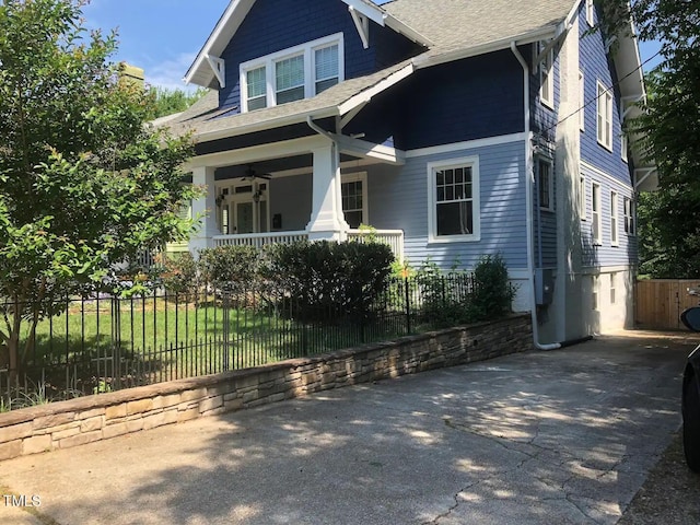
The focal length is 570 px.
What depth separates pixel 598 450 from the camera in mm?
5223

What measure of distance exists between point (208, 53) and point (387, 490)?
14.5m

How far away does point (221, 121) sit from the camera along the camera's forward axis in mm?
13742

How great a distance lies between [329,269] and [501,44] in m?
6.42

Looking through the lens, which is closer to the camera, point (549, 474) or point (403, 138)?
point (549, 474)

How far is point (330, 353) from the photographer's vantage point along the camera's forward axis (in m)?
7.70

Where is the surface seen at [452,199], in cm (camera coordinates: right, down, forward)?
(241, -148, 1343)

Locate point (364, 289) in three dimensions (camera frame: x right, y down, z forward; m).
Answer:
(0.24, 0.44, 9.36)

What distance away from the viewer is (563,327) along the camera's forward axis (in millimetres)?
13609

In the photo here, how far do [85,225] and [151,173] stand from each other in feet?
2.92

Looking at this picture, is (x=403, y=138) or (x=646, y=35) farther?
(x=403, y=138)

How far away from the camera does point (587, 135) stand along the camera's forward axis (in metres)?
16.1

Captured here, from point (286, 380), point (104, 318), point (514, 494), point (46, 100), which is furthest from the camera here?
point (104, 318)

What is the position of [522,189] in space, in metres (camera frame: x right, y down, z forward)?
(3.74, -1.58, 12.36)

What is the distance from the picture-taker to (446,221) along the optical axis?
13539 millimetres

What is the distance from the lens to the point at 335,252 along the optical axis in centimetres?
949

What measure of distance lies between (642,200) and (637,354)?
853 inches

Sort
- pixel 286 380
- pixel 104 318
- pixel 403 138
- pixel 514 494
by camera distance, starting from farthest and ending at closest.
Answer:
pixel 403 138 > pixel 104 318 > pixel 286 380 > pixel 514 494

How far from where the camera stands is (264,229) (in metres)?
17.1

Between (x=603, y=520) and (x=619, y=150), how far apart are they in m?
18.7

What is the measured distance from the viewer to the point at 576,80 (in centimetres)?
1487

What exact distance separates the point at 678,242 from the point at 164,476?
12574 mm

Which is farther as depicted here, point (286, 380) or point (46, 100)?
point (286, 380)
